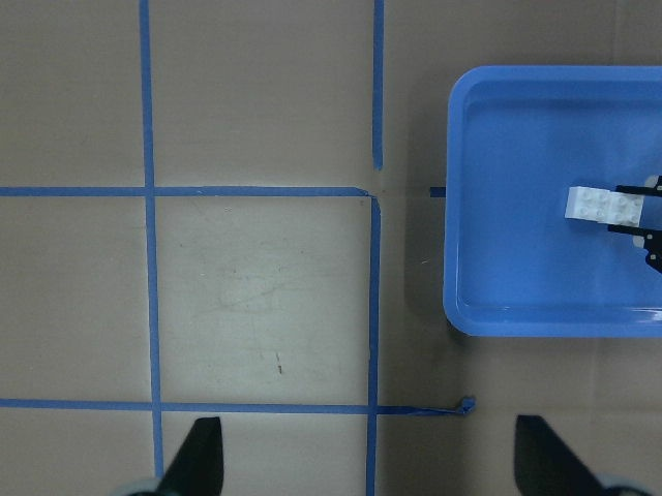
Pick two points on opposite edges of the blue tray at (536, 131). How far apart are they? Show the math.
Real size ≈ 26.3 cm
Opposite edges: (552, 66), (552, 335)
Size in the image = 335 − 66 = 269 px
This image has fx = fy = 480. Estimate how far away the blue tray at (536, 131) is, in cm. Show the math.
Depth = focal length × real size / size in the image = 480 × 26.3 / 269 = 46.9 cm
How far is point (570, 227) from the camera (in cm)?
50.3
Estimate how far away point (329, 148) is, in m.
0.502
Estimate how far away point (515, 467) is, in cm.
14.6
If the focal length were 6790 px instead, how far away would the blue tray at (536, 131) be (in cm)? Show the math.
Depth = focal length × real size / size in the image = 6790 × 26.3 / 269 = 663.9 cm
